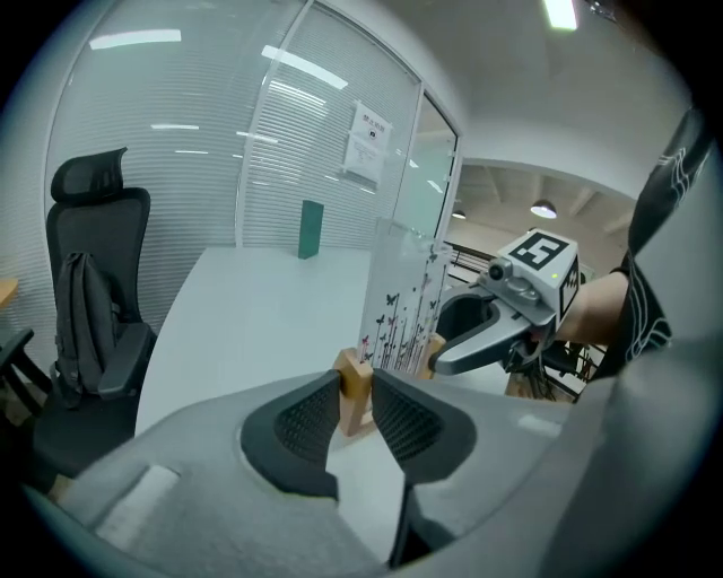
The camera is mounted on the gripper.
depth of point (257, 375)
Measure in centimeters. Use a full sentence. The z-distance from the camera to point (257, 375) is 19.3 centimeters.
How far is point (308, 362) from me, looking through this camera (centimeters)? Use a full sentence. The estimated depth of point (308, 362) from the camera is 23.9 centimeters.
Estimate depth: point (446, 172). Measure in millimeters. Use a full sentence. The depth of point (446, 172) is 1663 millimeters.
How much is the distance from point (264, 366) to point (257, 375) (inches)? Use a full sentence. Point (264, 366) and point (257, 375) are 0.7 inches apart.
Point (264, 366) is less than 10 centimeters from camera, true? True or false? false
